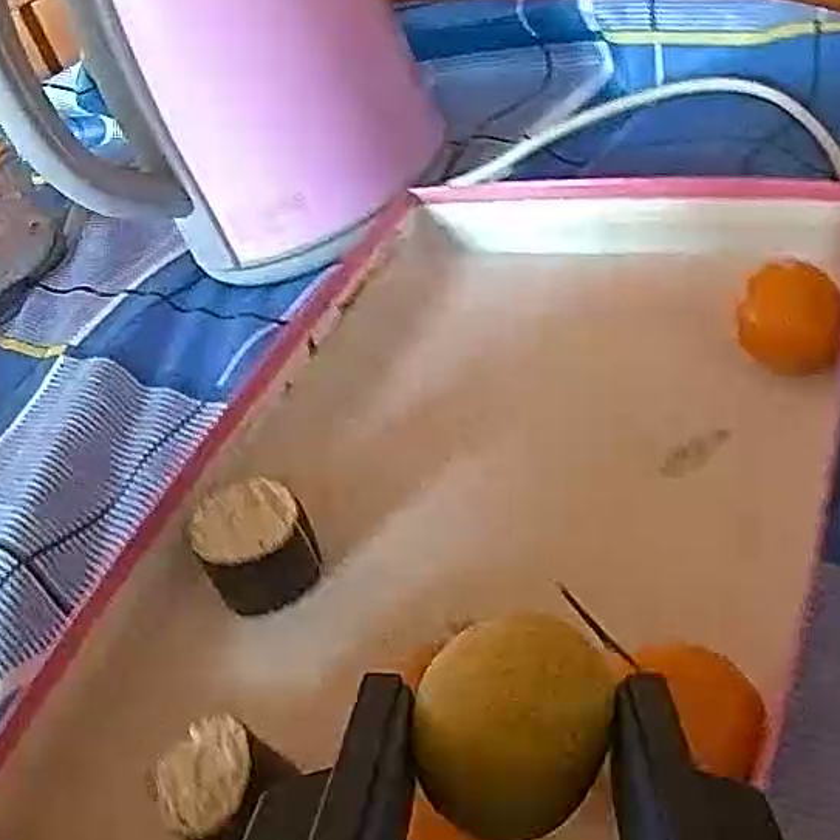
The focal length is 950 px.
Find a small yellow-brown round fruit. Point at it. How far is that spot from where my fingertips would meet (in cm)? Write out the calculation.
Where the fingertips would meet: at (516, 704), depth ≈ 12.9 cm
Small yellow-brown round fruit: at (509, 730), depth ≈ 10.7 cm
Forward = object depth - fingertip depth = 10.7 - 12.9 = -2.2 cm
Right of the fingertips ≈ -0.1 cm
Down from the fingertips ≈ -0.3 cm
Distance = √(forward² + right² + down²) = √((-2.2)² + (-0.1)² + (-0.3)²) = 2.2 cm
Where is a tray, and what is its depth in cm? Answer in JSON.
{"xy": [517, 395], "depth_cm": 31.9}
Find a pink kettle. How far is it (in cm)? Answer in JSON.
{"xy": [251, 67], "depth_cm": 37.4}
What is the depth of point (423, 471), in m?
0.30
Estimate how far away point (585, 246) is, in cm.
36.7
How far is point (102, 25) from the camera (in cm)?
35.0
